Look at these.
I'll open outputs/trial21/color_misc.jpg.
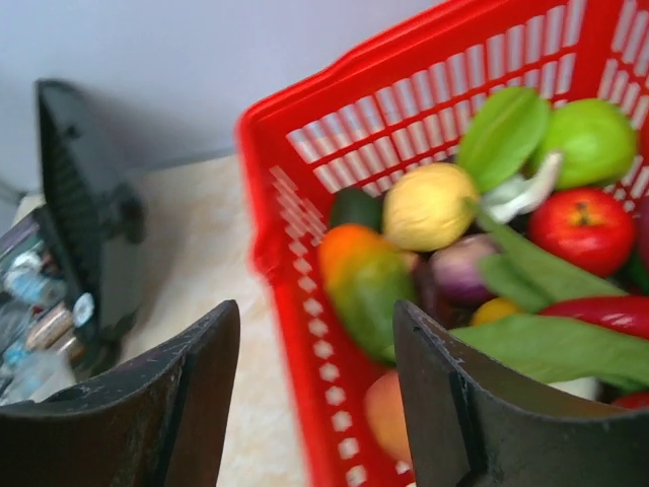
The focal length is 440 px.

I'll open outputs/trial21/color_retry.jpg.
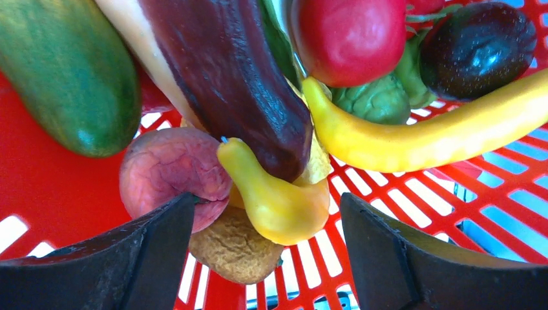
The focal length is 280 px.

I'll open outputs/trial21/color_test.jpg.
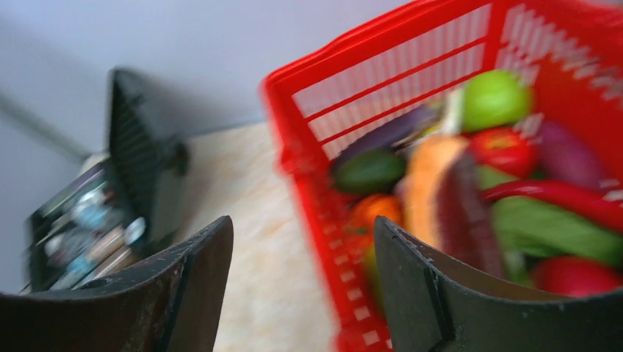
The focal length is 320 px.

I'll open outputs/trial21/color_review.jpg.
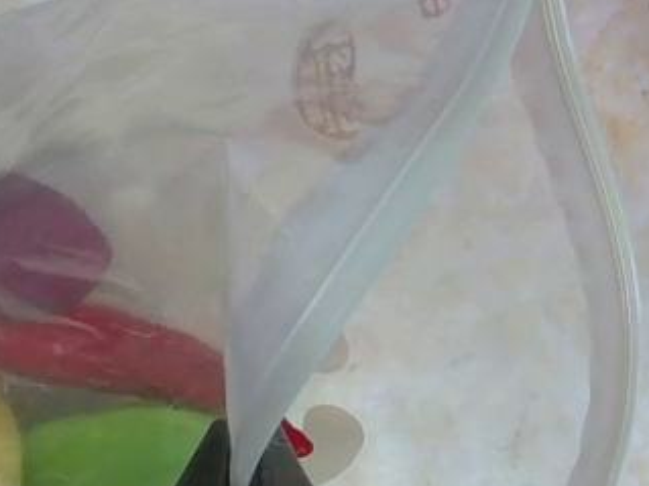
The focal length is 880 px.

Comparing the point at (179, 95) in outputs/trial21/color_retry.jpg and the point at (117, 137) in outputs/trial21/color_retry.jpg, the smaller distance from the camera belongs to the point at (117, 137) in outputs/trial21/color_retry.jpg.
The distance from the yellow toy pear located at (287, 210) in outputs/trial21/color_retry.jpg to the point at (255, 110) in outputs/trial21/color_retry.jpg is 54mm.
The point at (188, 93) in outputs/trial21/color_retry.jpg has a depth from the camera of 154mm.
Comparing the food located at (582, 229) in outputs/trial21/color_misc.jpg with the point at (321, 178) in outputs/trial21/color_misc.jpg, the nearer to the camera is the food located at (582, 229) in outputs/trial21/color_misc.jpg.
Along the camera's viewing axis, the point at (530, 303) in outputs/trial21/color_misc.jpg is 306mm out.
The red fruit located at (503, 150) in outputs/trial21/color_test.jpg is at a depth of 358mm.
